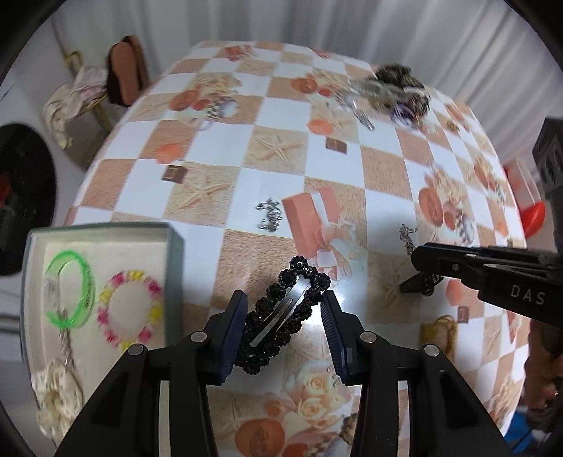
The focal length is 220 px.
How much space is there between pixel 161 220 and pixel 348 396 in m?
0.227

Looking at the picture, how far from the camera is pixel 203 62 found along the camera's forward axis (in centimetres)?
27.7

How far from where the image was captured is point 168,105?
226 millimetres

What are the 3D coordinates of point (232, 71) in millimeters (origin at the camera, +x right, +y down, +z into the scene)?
(-83, -274, 268)

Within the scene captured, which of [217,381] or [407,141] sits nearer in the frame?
[217,381]

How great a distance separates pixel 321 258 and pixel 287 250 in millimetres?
29

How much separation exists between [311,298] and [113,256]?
0.579ft

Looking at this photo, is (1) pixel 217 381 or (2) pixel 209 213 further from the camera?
(2) pixel 209 213

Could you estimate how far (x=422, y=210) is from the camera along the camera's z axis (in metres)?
0.213

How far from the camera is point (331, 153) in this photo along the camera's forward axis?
0.732ft

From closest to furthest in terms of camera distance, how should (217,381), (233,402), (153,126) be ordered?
(217,381), (233,402), (153,126)

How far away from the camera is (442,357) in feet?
0.187

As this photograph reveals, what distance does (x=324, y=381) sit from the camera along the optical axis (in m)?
0.148

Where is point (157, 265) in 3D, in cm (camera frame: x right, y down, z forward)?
(-10.5, 2.2, 15.9)

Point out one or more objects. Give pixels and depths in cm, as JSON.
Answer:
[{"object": "open jewelry box", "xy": [106, 232], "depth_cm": 14.1}]

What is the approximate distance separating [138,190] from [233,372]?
193mm

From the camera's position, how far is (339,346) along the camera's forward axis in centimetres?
7.8

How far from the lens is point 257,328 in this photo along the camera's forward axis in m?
0.115
